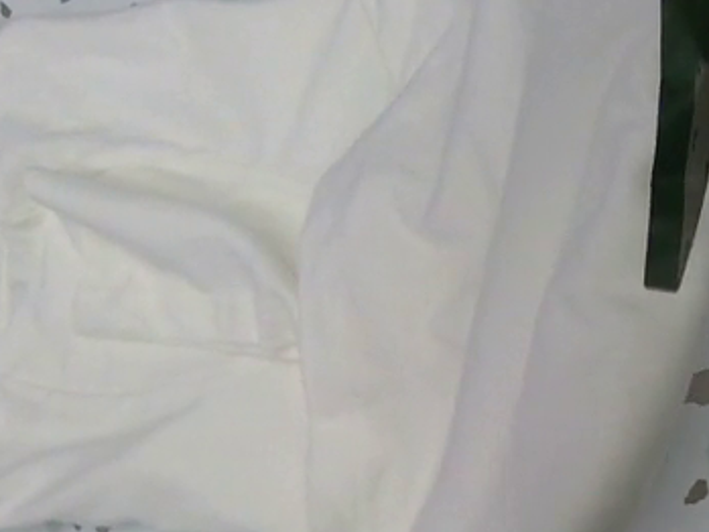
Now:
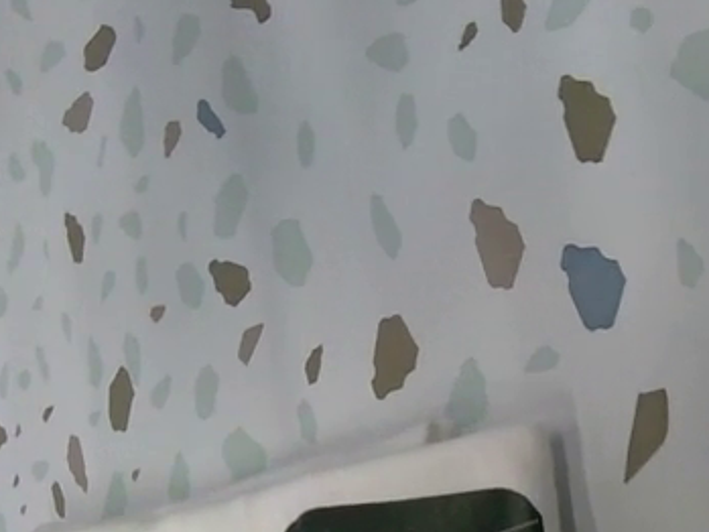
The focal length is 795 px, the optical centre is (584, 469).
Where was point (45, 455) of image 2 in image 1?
out of view
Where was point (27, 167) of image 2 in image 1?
out of view
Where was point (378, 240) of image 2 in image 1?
out of view
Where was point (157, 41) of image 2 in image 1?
out of view
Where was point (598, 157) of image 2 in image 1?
out of view
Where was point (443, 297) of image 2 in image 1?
out of view
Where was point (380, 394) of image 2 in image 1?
out of view
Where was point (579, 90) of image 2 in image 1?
out of view
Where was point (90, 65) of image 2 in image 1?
out of view
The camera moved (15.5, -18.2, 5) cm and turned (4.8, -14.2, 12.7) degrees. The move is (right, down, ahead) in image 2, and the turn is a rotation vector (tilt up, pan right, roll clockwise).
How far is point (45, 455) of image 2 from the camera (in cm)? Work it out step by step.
In image 1: out of view, so can't triangulate
Depth ≈ 28.8 cm
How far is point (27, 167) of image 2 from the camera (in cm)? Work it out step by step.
In image 1: out of view, so can't triangulate
Depth ≈ 28.4 cm
